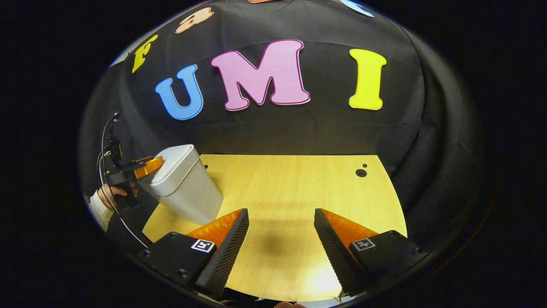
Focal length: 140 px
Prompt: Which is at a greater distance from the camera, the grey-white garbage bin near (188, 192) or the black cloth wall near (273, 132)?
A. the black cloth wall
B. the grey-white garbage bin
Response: A.

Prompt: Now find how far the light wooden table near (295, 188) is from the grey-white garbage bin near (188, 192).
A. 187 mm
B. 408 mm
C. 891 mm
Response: B.

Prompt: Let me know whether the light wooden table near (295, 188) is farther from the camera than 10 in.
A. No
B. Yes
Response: B.

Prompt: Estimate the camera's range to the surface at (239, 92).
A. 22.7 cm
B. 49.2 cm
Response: B.

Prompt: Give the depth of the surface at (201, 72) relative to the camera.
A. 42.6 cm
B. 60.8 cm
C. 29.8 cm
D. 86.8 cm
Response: A.

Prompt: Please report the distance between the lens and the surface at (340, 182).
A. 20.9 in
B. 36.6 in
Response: A.

